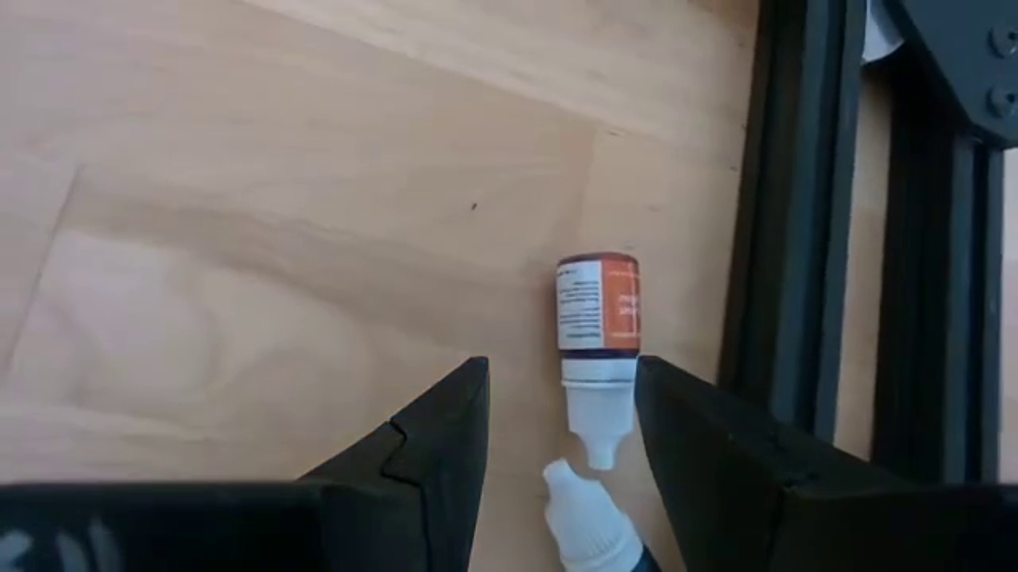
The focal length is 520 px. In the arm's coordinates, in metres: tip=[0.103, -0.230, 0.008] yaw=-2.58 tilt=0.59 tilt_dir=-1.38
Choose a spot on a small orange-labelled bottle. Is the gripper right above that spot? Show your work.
Small orange-labelled bottle: pixel (600, 326)
Spot straight below the gripper: (538, 377)
Offset right in the image ≈ 0.010 m
Offset up in the image ≈ 0.010 m
Image right, in the arm's axes = (cos(yaw), sin(yaw)) = (cos(-2.58), sin(-2.58)) = (-0.846, -0.533)
Image up, in the arm's axes = (-sin(yaw), cos(yaw)) = (0.533, -0.846)
Move = offset right × image right + offset up × image up = 0.010 × (-0.846, -0.533) + 0.010 × (0.533, -0.846) = (-0.003, -0.014) m
New position = tip + move = (0.103, -0.230) + (-0.003, -0.014) = (0.100, -0.244) m
Length of the move = √((-0.003)² + (-0.014)²) = 0.014 m
Lined up (within 0.02 m)? 0.014 < 0.02, so yes
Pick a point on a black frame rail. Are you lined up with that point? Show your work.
Black frame rail: pixel (796, 239)
Spot straight below the gripper: (538, 377)
Offset right in the image ≈ 0.065 m
Offset up in the image ≈ 0.034 m
Image right, in the arm's axes = (cos(yaw), sin(yaw)) = (cos(-2.58), sin(-2.58)) = (-0.846, -0.533)
Image up, in the arm's axes = (-sin(yaw), cos(yaw)) = (0.533, -0.846)
Move = offset right × image right + offset up × image up = 0.065 × (-0.846, -0.533) + 0.034 × (0.533, -0.846) = (-0.037, -0.063) m
New position = tip + move = (0.103, -0.230) + (-0.037, -0.063) = (0.066, -0.293) m
Length of the move = √((-0.037)² + (-0.063)²) = 0.073 m
Lined up (within 0.02 m)? 0.073 ≥ 0.02, so no
